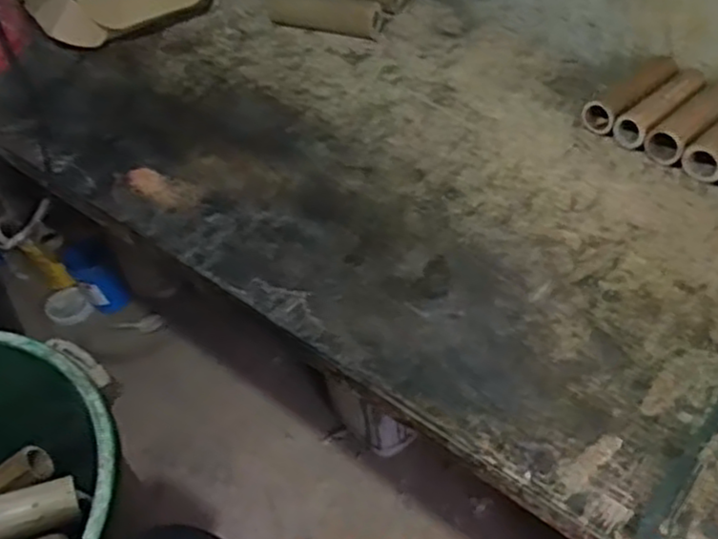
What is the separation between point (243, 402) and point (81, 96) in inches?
23.70

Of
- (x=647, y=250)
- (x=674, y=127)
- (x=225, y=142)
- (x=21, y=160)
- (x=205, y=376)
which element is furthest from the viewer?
(x=205, y=376)

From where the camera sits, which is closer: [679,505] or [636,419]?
[679,505]

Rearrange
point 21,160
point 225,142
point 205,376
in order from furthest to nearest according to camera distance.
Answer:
point 205,376 > point 21,160 > point 225,142

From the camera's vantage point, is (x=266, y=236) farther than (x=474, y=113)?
No

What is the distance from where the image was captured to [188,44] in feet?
3.94

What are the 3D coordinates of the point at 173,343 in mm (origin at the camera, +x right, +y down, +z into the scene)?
(-366, 151, 1492)

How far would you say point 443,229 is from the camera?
87.3 cm

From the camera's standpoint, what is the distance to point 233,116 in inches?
41.64

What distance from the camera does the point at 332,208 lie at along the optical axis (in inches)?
35.95

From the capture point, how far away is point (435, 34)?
121.4 centimetres

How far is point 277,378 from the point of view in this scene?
1408mm

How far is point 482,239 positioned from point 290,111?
37.9cm

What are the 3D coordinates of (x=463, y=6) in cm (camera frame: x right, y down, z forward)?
(17.7, -43.7, 121.1)

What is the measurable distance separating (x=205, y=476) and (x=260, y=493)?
104 millimetres

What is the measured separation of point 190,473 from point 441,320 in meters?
0.71

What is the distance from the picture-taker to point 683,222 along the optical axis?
852 mm

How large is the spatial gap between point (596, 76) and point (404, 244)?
443 millimetres

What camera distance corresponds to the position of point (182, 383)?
4.702ft

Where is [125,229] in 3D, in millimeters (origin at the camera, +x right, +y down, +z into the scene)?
(-299, -50, 984)

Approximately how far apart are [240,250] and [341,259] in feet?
0.40

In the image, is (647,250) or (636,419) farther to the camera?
(647,250)

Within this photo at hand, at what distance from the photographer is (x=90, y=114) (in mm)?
1079
